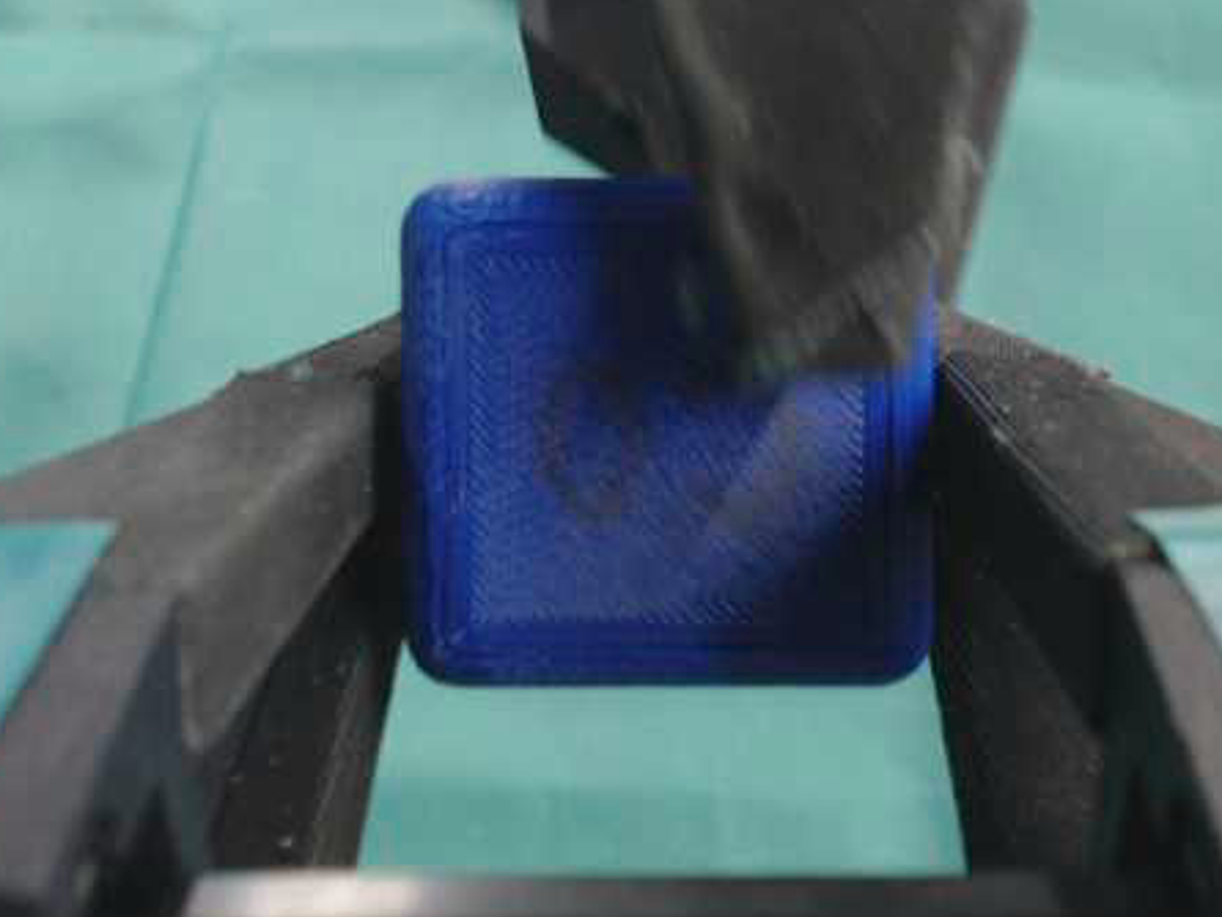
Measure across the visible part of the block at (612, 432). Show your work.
Actual size ≈ 4.1 cm
Edge pixels: (405, 432), (924, 432)
Size in the image = 924 - 405 = 519 px
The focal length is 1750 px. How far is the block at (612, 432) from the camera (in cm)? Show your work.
Depth = focal length × actual size / size in the image = 1750 × 4.1 / 519 = 13.8 cm
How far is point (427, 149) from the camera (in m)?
0.582
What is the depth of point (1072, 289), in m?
0.555
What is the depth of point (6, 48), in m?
0.605
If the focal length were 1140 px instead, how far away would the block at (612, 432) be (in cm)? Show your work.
Depth = focal length × actual size / size in the image = 1140 × 4.1 / 519 = 9.0 cm
